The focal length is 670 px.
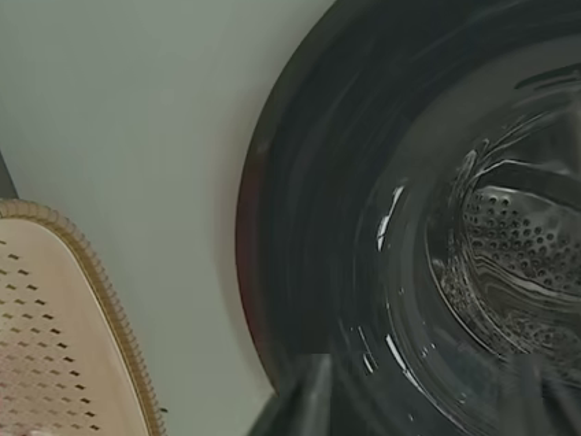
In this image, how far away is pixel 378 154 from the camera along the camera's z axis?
430mm

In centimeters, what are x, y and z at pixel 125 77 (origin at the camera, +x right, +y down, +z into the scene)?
(-10.4, -8.8, 48.2)

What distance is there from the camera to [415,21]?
385 millimetres

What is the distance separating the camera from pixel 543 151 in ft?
1.441

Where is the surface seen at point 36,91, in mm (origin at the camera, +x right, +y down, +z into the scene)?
(-169, -83, 512)

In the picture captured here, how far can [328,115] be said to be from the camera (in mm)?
417

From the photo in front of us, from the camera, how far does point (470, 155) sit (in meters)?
0.448

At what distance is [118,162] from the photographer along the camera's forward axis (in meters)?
0.507

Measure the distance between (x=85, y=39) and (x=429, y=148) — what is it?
0.765 ft

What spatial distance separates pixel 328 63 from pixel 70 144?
0.693ft

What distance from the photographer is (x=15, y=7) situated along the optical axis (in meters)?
0.494

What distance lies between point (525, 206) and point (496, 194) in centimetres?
2.3

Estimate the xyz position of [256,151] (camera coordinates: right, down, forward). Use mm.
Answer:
(-18, -39, 435)

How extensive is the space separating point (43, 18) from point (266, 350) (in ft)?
0.852

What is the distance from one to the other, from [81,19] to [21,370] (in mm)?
249

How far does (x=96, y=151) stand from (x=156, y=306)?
0.121 m

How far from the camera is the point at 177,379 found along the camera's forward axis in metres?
0.562

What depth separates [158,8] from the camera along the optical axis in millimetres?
457
